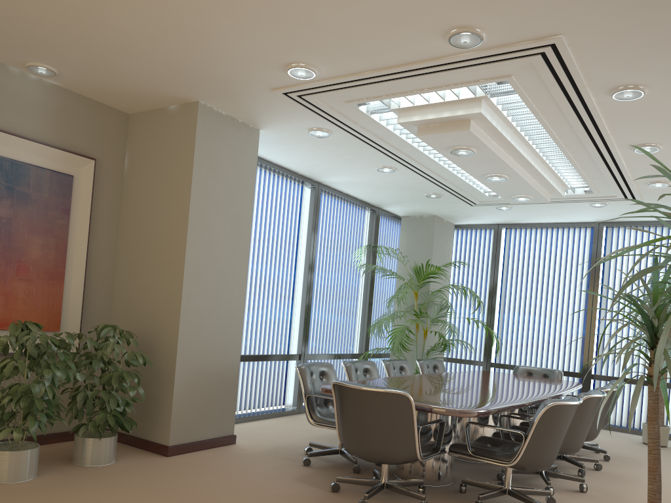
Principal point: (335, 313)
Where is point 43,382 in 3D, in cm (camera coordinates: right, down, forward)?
(-208, 49, 413)

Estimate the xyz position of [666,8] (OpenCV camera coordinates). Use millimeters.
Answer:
(1722, -1582, 3004)

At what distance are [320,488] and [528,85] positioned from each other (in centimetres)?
329

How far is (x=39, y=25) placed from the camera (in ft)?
12.4

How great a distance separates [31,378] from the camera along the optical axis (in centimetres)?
483

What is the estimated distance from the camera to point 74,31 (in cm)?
383

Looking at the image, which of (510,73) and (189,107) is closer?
(510,73)

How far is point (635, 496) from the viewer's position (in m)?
4.88

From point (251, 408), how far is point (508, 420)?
126 inches

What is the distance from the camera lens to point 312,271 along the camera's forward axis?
7568 mm

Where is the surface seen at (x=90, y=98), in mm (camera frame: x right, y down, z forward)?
(-2161, -1894, 5102)

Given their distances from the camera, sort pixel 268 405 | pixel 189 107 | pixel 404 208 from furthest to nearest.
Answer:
1. pixel 404 208
2. pixel 268 405
3. pixel 189 107

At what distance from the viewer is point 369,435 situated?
3945 millimetres

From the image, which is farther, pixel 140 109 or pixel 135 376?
pixel 140 109

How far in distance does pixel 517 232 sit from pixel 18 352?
7.62m

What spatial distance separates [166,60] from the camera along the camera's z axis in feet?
13.7

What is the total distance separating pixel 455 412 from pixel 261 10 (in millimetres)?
2792

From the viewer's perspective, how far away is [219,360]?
210 inches

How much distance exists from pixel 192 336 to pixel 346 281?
3.87 meters

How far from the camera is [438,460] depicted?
469cm

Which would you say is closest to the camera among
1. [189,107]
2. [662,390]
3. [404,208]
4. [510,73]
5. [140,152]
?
[662,390]

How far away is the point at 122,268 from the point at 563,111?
13.2 ft
